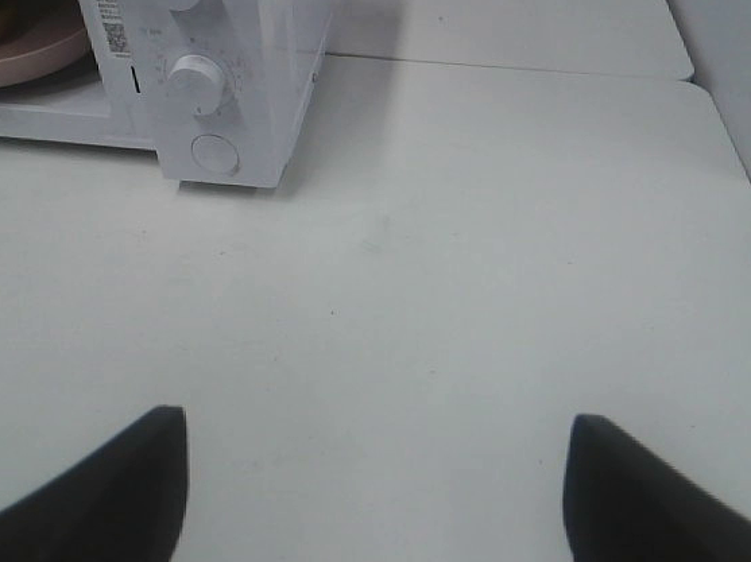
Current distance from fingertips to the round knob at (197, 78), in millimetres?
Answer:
388mm
